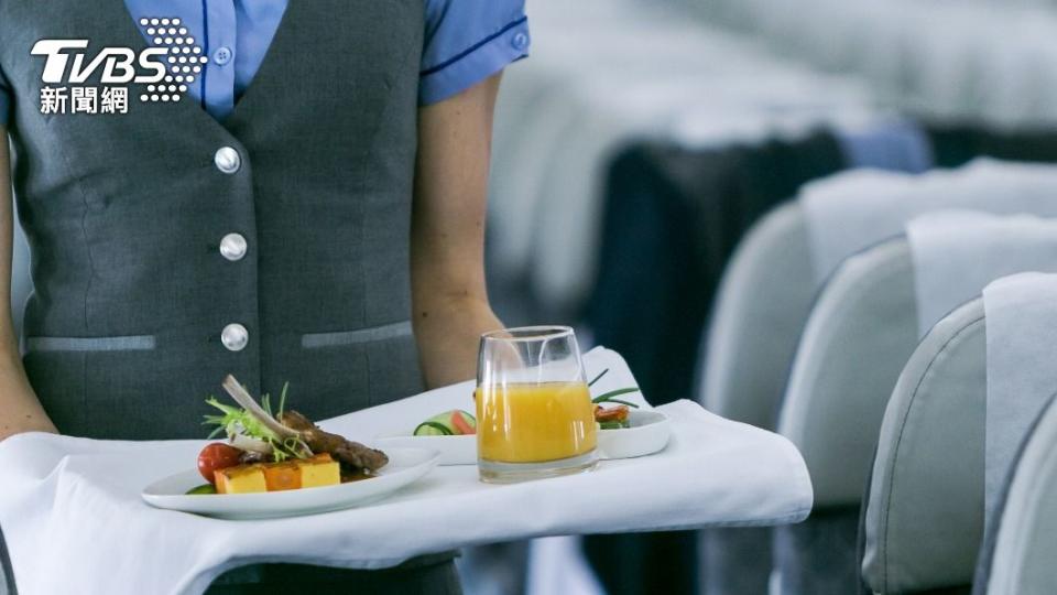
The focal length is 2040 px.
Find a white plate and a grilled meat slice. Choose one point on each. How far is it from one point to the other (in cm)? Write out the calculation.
White plate: pixel (294, 499), depth: about 126.3 cm
Grilled meat slice: pixel (334, 444), depth: about 136.0 cm
Offset across the image: about 3.1 cm
Depth offset = 136.0 - 126.3 = 9.7 cm
Total distance = sqrt(offset across the image^2 + depth offset^2) = sqrt(3.1^2 + 9.7^2) = 10.2 cm
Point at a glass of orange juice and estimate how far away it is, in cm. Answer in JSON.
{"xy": [533, 406], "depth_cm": 142.3}
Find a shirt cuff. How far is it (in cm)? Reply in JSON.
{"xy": [475, 63], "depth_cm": 180.6}
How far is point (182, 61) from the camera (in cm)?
164.1
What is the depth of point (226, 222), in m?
1.647
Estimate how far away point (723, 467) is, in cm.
129.2
